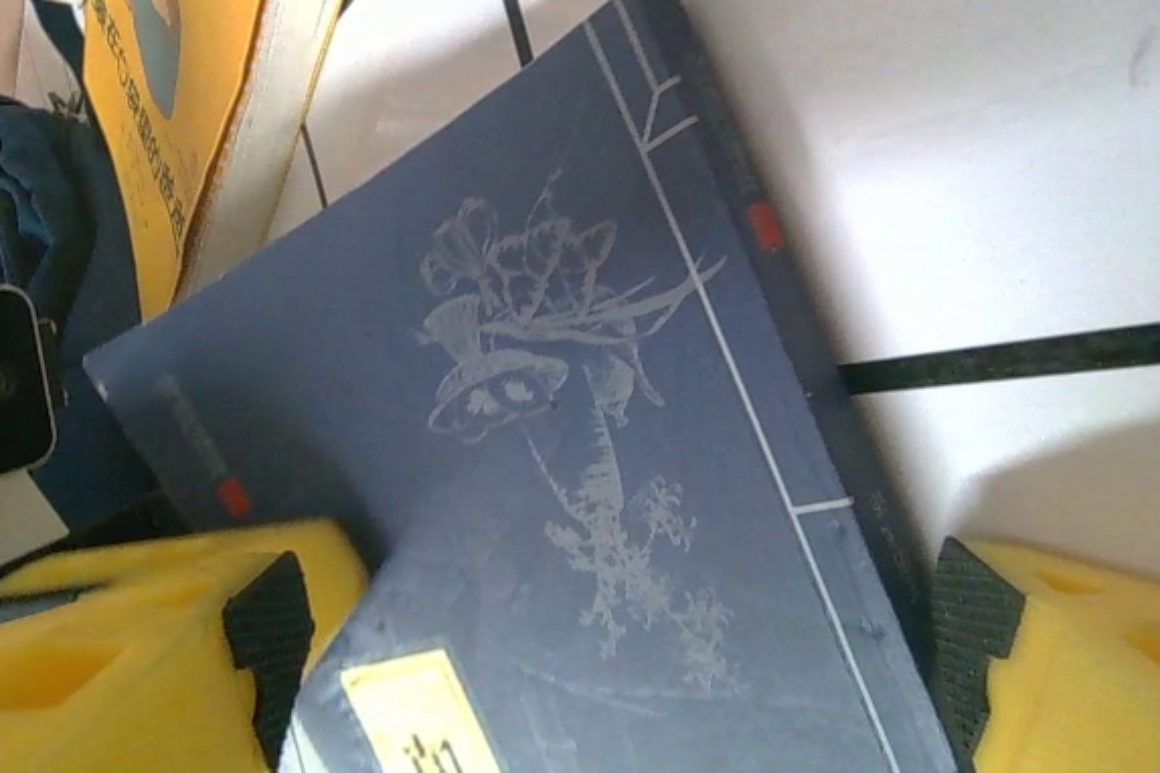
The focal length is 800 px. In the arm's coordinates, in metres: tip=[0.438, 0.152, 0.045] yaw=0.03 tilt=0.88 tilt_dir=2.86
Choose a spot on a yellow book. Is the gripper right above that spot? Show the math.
Yellow book: at (197, 25)
Where the gripper would land: (707, 544)
Gap right in the image: about -0.170 m
Gap up in the image: about 0.079 m
Image right, in the arm's axes = (cos(yaw), sin(yaw)) = (cos(0.03), sin(0.03)) = (1.000, 0.030)
Image up, in the arm's axes = (-sin(yaw), cos(yaw)) = (-0.030, 1.000)
Move = gap right * image right + gap up * image up = -0.170 * (1.000, 0.030) + 0.079 * (-0.030, 1.000) = (-0.172, 0.074) m
Target = tip + move = (0.438, 0.152) + (-0.172, 0.074) = (0.266, 0.226) m
Length of the move = sqrt((-0.172)^2 + 0.074^2) = 0.187 m
Lined up (within 0.02 m)? 0.187 >= 0.02, so no
